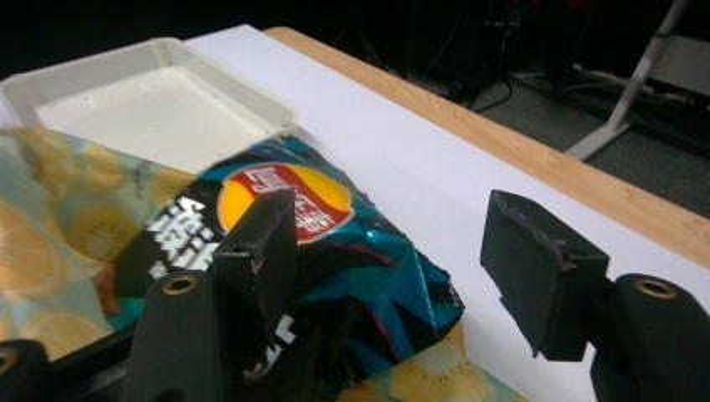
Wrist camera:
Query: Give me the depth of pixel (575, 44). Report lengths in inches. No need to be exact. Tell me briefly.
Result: The distance between the lens and pixel (575, 44) is 53 inches.
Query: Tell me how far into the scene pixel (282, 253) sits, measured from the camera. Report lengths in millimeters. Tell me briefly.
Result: In camera coordinates, pixel (282, 253) has a depth of 85 millimeters.
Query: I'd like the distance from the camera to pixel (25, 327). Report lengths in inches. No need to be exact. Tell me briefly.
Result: Pixel (25, 327) is at a depth of 4 inches.
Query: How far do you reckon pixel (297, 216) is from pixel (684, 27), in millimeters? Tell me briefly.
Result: A straight line from pixel (297, 216) to pixel (684, 27) would be 1624 millimeters long.
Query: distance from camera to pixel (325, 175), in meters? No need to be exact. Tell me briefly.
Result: The z-distance from the camera to pixel (325, 175) is 0.18 meters.
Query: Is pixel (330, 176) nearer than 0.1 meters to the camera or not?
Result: No.
